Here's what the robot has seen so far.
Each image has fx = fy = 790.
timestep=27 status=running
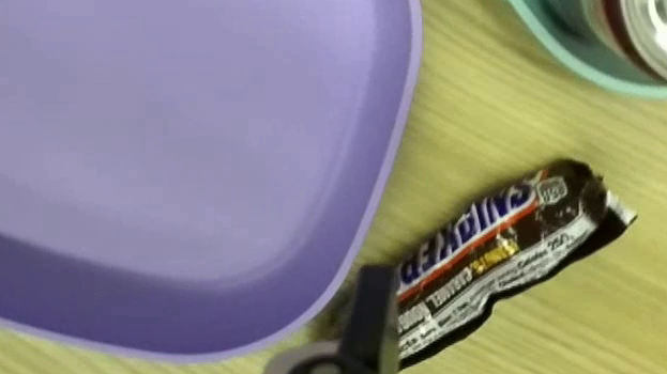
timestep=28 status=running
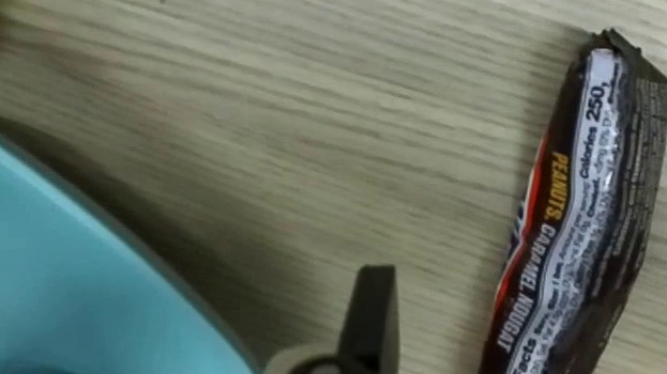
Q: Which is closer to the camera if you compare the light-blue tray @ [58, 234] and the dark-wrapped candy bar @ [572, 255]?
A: Comparing the light-blue tray @ [58, 234] with the dark-wrapped candy bar @ [572, 255], the nearer to the camera is the dark-wrapped candy bar.
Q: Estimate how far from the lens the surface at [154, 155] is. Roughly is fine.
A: From the lens, the surface at [154, 155] is about 230 mm away.
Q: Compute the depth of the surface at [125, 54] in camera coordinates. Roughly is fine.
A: The picture puts the surface at [125, 54] at a depth of 224 mm.
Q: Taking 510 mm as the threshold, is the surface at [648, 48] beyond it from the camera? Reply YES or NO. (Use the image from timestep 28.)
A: NO.
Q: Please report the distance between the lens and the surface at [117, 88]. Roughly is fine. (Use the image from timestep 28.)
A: The surface at [117, 88] sits 227 mm from the camera.
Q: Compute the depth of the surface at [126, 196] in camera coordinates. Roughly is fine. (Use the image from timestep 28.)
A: In camera coordinates, the surface at [126, 196] has a depth of 234 mm.
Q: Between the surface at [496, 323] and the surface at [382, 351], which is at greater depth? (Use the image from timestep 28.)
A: Of the surface at [496, 323] and the surface at [382, 351], the more distant from the viewpoint is the surface at [496, 323].
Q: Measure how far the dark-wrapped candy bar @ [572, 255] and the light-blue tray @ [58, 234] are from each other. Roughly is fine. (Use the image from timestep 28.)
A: The actual distance between the dark-wrapped candy bar @ [572, 255] and the light-blue tray @ [58, 234] is close to 144 mm.
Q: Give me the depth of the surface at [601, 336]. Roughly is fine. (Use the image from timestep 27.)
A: Seen from the camera, the surface at [601, 336] lies at a depth of 310 mm.
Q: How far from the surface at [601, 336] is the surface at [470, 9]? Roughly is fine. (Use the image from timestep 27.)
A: The Euclidean distance from the surface at [470, 9] to the surface at [601, 336] measures 143 mm.
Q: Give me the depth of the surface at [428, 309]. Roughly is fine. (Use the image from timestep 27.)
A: From where the picture was taken, the surface at [428, 309] is about 282 mm away.
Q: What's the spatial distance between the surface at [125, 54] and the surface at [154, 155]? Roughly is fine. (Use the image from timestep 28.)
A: Taking depth into account, the surface at [125, 54] and the surface at [154, 155] are 28 mm apart.
